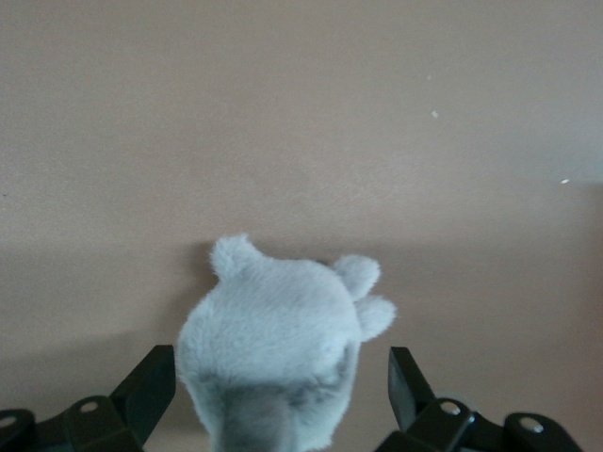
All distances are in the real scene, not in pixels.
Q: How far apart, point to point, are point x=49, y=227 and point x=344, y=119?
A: Around 16.7cm.
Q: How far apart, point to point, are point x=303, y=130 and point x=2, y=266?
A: Around 16.3cm.
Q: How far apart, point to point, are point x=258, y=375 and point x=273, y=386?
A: Around 0.7cm.
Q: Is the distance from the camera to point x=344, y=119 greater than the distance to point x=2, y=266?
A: Yes.
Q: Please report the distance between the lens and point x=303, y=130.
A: Around 21.3cm.
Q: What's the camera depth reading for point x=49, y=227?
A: Around 17.0cm.
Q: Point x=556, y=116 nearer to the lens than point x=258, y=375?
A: No.
